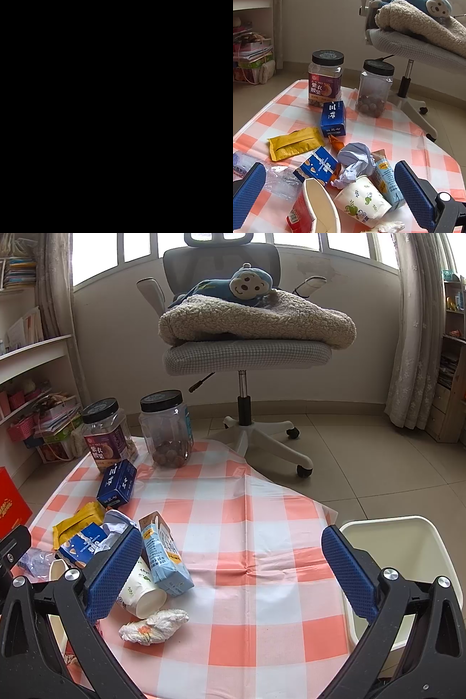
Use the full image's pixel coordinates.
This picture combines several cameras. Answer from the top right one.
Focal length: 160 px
The blue snack wrapper @ (318, 166): less than 37 centimetres from camera? (yes/no)
Yes
Let me know how far beyond the tipped paper cup @ (363, 202) the light-blue drink carton @ (385, 179) sits along the viewing direction. I need it in centimetres.
Roughly 3.7 centimetres
depth from camera for pixel (356, 218)
I need it in centimetres.
Roughly 22.2 centimetres
How far from the light-blue drink carton @ (385, 179) is the flattened bottle @ (245, 161), in centimetres?
Roughly 26.4 centimetres
In terms of distance to the camera, which is greater: the dark blue box @ (333, 118) or the flattened bottle @ (245, 161)?
The dark blue box
Say whether the yellow wrapper @ (294, 142) sits closer to the lens than the checkered table @ (385, 129) does. (yes/no)
Yes
